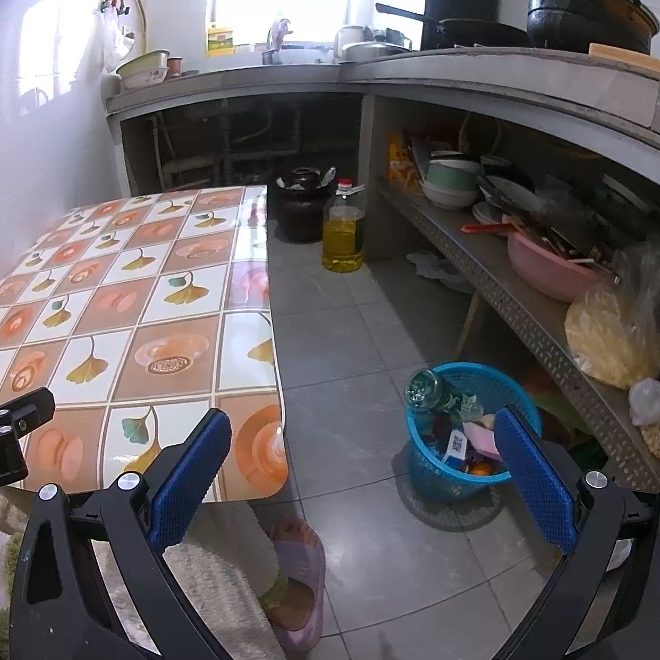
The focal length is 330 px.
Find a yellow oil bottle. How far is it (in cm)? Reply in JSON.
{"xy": [343, 234], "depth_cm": 113.0}
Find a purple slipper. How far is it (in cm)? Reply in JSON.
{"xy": [297, 573], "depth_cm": 41.1}
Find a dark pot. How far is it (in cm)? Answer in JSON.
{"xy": [301, 203], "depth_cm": 122.1}
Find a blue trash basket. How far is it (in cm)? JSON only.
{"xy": [439, 483], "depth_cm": 51.5}
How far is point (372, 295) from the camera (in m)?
1.101
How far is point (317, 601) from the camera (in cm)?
39.0
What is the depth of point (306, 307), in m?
1.037
